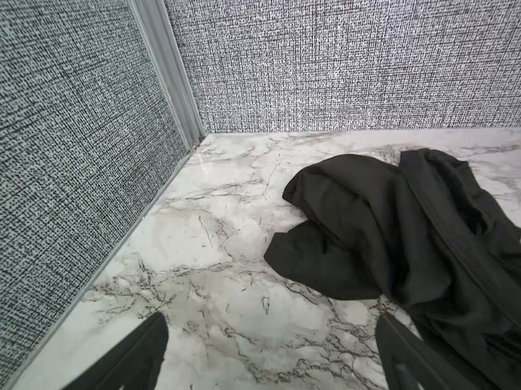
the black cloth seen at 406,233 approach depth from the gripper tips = 7.1 centimetres.
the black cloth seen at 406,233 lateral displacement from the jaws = Right: 10.3 centimetres.
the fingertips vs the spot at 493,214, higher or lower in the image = Lower.
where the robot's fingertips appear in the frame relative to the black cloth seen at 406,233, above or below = Below.
